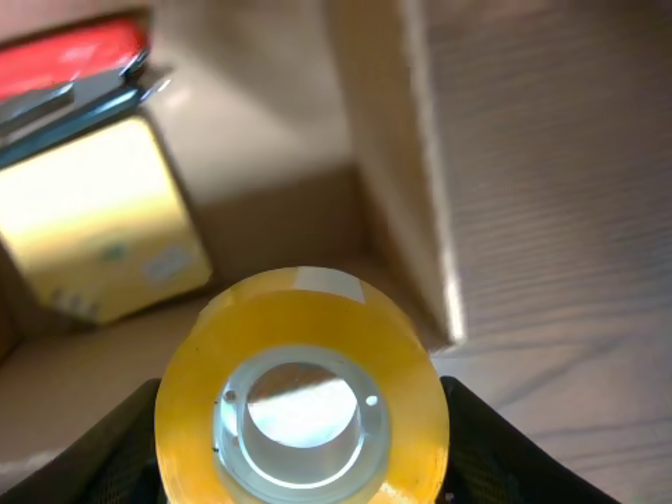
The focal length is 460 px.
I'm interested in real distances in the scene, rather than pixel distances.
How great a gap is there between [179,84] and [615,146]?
8.33 inches

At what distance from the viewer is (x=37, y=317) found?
0.693 feet

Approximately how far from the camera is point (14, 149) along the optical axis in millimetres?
178

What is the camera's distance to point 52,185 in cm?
18.5

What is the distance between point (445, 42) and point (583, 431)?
243 millimetres

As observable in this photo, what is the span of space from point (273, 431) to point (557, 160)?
21.3cm

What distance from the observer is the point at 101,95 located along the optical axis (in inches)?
6.89

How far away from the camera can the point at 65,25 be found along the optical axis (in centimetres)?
16.9

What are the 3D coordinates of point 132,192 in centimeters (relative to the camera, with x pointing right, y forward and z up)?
(-9.0, 19.2, 2.6)

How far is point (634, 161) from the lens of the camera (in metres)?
0.241

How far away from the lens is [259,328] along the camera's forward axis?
2.79 inches

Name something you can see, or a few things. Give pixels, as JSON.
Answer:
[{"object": "yellow tape roll", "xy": [301, 401]}]

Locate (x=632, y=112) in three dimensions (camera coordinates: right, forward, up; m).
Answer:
(0.143, 0.233, 0.068)

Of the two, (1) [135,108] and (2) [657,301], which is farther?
(2) [657,301]

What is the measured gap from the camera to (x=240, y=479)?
0.236 ft

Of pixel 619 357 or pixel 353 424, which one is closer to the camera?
pixel 353 424

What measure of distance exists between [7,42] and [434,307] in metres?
0.191

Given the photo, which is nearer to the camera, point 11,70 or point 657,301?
point 11,70
